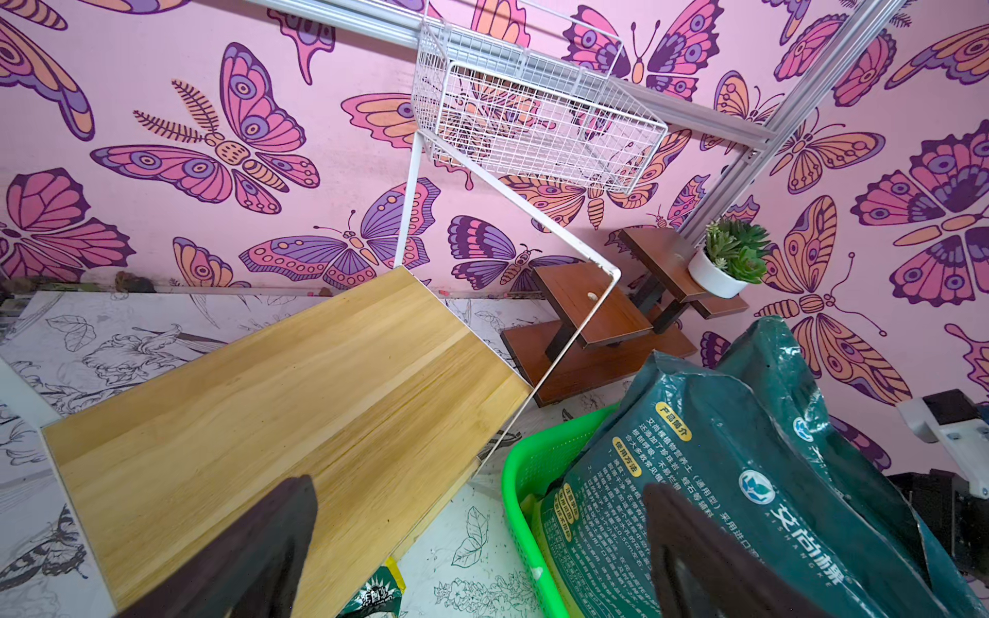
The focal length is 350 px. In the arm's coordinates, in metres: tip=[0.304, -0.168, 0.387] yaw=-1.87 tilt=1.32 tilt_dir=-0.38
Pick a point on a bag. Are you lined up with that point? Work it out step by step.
Bag: at (729, 434)
Where the gripper would land if lowered vertically: (395, 615)
Gap right in the picture: about 0.198 m
Gap up in the picture: about 0.081 m
Picture right, in the arm's axes = (cos(yaw), sin(yaw)) = (cos(-1.87), sin(-1.87)) = (-0.295, -0.956)
Picture up, in the arm's axes = (-sin(yaw), cos(yaw)) = (0.956, -0.295)
Move = gap right * picture right + gap up * picture up = 0.198 * (-0.295, -0.956) + 0.081 * (0.956, -0.295) = (0.019, -0.213) m
Target = tip + move = (0.304, -0.168) + (0.019, -0.213) = (0.323, -0.381) m
Length of the move = sqrt(0.019^2 + (-0.213)^2) = 0.214 m
Lined up (within 0.02 m)? 0.214 >= 0.02, so no
